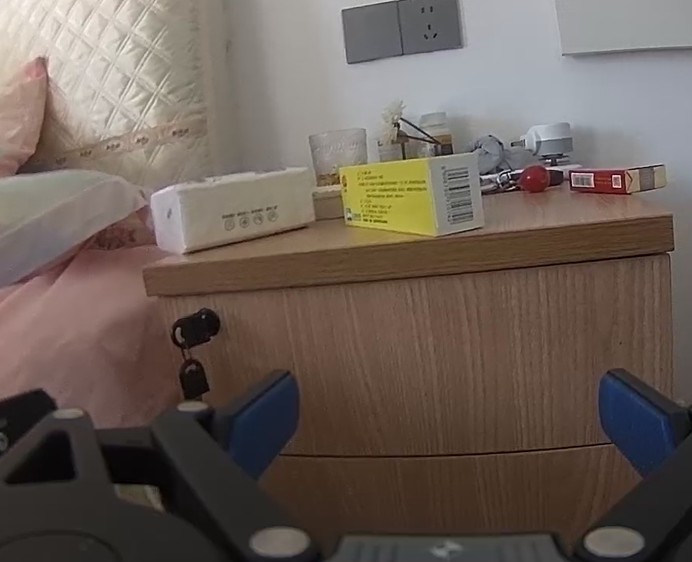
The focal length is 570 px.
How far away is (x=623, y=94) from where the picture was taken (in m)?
0.704

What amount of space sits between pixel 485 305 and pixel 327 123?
1.736ft

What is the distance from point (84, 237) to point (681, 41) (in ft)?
2.603

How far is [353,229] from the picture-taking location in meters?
0.463

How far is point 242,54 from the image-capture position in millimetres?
832

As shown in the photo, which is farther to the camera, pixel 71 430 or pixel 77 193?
pixel 77 193

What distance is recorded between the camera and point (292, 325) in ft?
1.381

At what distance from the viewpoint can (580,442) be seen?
378 millimetres

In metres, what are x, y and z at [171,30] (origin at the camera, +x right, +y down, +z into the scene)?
(-0.258, -0.343, 0.728)

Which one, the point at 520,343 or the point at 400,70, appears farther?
the point at 400,70

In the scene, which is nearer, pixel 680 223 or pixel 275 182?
pixel 275 182

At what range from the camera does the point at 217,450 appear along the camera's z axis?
84 millimetres

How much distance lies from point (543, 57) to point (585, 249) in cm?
49.8

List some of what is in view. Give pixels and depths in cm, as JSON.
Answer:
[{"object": "lock", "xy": [195, 331], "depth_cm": 42.8}, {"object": "wooden nightstand", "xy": [440, 350], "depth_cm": 39.2}, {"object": "yellow box", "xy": [413, 195], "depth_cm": 38.1}, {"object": "white tissue pack", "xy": [236, 220], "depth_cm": 49.1}, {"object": "red ball", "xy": [536, 177], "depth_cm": 55.5}, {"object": "red box", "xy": [617, 180], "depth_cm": 44.5}]

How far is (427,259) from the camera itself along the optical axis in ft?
1.217

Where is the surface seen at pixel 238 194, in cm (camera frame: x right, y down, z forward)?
(-9.5, -7.3, 49.0)

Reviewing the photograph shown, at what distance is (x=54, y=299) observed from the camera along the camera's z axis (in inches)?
19.15

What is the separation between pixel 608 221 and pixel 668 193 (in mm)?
496
